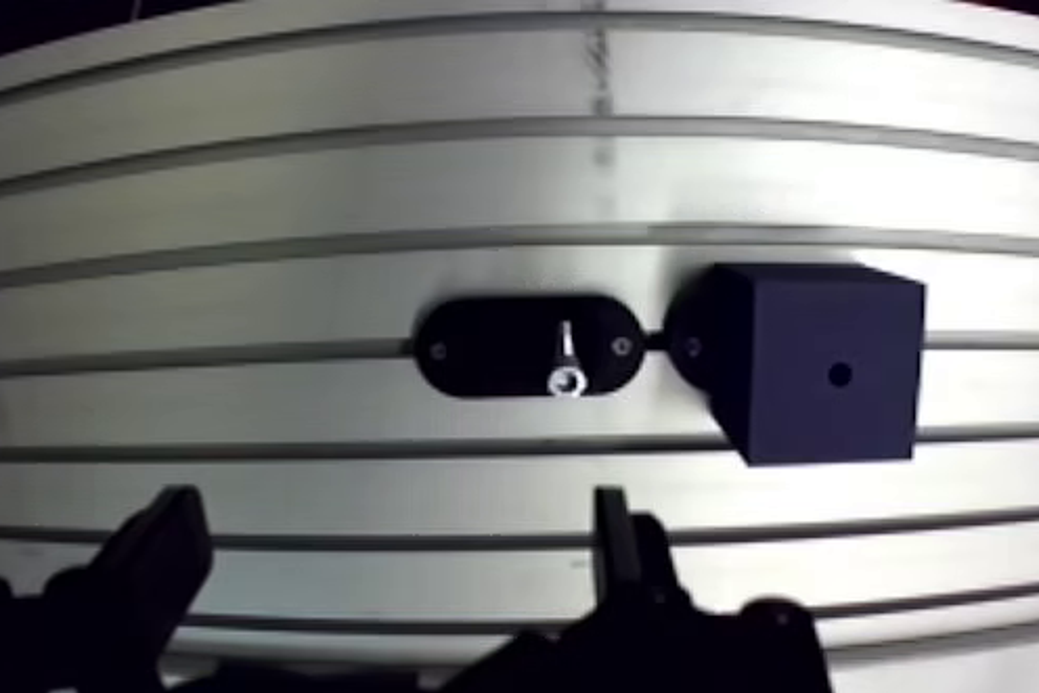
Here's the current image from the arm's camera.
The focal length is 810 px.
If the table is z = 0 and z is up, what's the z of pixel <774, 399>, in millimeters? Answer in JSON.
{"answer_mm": 71}

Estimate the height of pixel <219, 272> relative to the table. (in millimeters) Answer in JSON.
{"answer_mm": 0}

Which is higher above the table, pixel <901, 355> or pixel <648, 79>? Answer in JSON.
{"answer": "pixel <901, 355>"}

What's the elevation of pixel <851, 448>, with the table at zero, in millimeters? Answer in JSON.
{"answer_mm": 71}

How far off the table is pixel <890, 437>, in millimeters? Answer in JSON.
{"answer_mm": 71}

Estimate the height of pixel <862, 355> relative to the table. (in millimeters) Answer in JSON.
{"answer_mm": 70}

